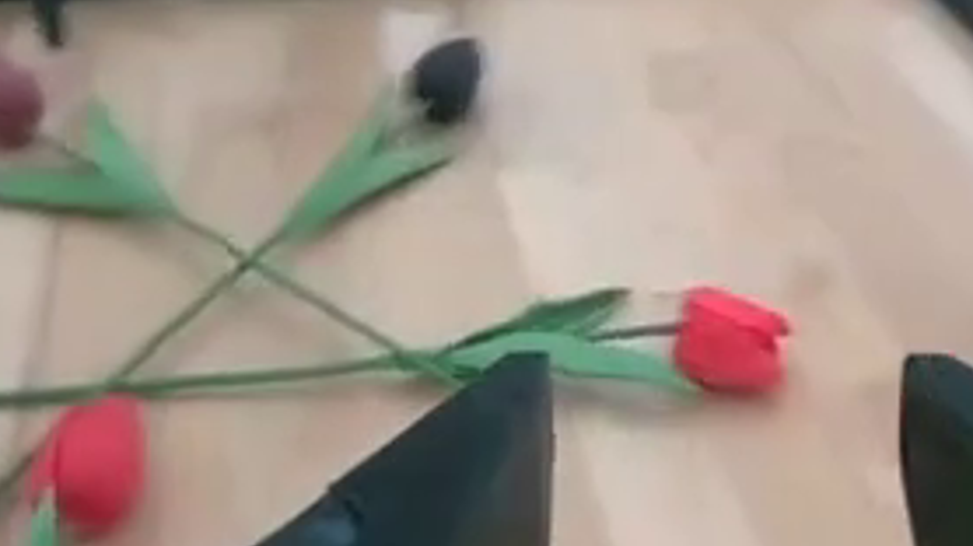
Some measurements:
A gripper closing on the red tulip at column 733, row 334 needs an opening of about 3.8 cm.
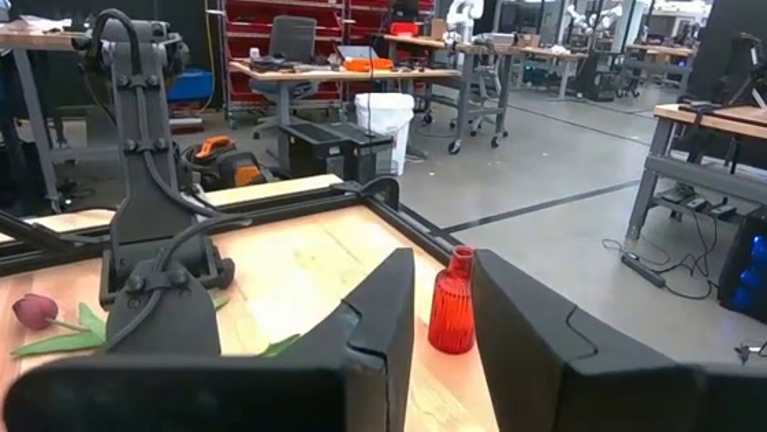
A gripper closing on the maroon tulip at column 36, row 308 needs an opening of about 4.3 cm.
